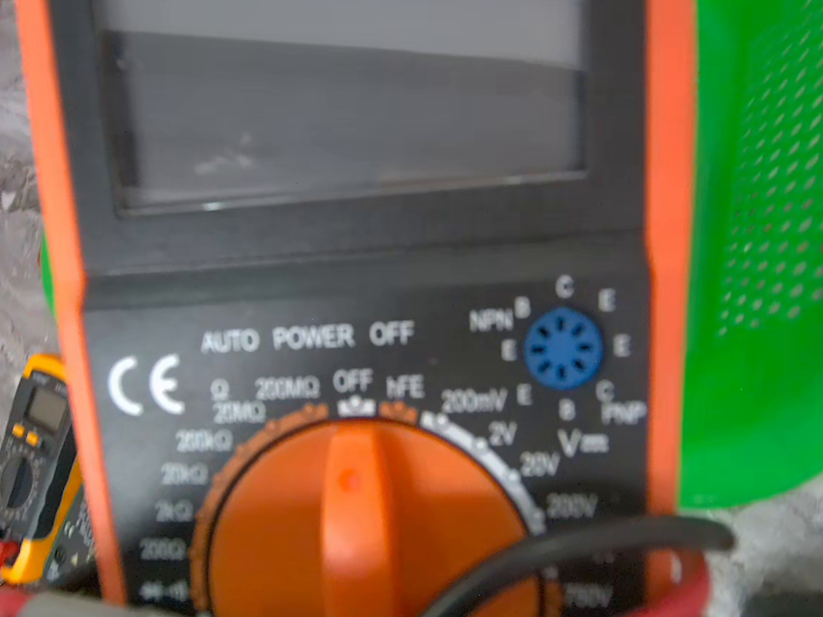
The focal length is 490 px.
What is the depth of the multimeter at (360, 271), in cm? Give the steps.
Actual size ~ 8.6 cm
Edge pixels: (53, 271), (687, 271)
Size in pixels = 687 - 53 = 634 px
Depth = focal length * actual size / size in pixels = 490 * 8.6 / 634 = 6.6 cm
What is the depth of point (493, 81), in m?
0.065
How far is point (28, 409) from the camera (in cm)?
35.9
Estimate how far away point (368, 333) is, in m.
0.065
